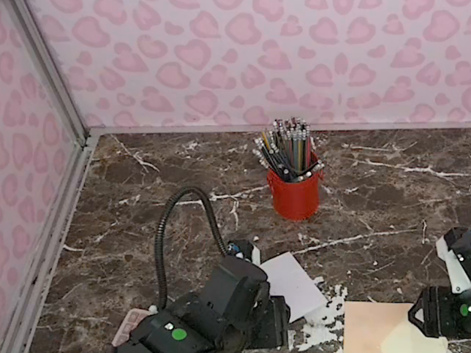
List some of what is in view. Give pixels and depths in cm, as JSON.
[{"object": "red pencil cup", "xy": [298, 201], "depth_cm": 105.2}, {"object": "coloured pencils bunch", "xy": [287, 146], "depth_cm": 99.2}]
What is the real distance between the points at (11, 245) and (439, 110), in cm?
92.2
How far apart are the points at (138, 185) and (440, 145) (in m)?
0.652
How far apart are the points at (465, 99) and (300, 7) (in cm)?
43.5
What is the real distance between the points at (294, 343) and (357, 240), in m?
0.233
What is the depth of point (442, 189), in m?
1.125
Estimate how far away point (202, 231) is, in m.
1.065
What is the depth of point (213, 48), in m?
1.110
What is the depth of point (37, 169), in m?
1.115
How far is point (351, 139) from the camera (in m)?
1.216
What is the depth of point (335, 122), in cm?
126.3
